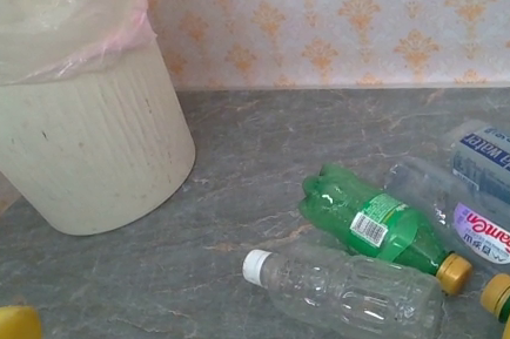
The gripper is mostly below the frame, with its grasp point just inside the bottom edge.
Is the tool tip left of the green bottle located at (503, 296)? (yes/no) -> Yes.
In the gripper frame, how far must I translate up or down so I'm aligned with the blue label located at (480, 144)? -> 9.9 centimeters down.
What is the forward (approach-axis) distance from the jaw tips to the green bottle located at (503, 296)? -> 17.2 centimeters.
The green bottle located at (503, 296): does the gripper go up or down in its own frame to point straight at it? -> Down.
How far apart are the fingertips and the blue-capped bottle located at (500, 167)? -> 35.8 centimeters.
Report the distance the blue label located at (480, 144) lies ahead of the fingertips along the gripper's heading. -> 31.1 centimeters.
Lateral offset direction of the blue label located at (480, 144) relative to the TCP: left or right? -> Right.
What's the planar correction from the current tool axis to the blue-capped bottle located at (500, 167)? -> 19.5 centimeters right and 10.6 centimeters down.
